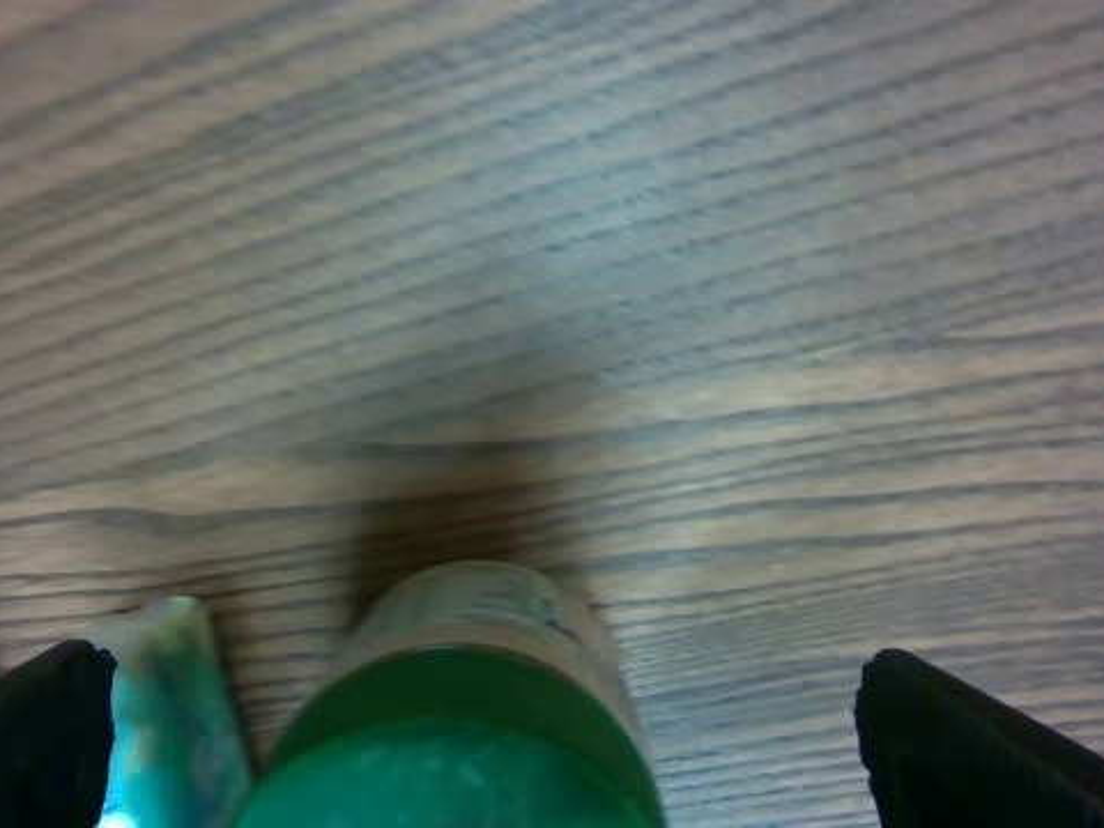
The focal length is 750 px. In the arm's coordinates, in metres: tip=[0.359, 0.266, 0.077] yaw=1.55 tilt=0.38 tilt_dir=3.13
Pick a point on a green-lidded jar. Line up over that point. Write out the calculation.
Green-lidded jar: at (465, 727)
Spot straight below the gripper: (501, 628)
Error right in the picture ~ -0.004 m
Error up in the picture ~ -0.006 m
Picture right, in the arm's axes = (cos(yaw), sin(yaw)) = (cos(1.55), sin(1.55)) = (0.021, 1.000)
Picture up, in the arm's axes = (-sin(yaw), cos(yaw)) = (-1.000, 0.021)
Move = error right * picture right + error up * picture up = -0.004 * (0.021, 1.000) + (-0.006) * (-1.000, 0.021) = (0.006, -0.004) m
New position = tip + move = (0.359, 0.266) + (0.006, -0.004) = (0.365, 0.262) m
Distance to move = sqrt(0.006**2 + (-0.004)**2) = 0.007 m
Lined up before the move (within 0.02 m)? 0.007 < 0.02, so yes
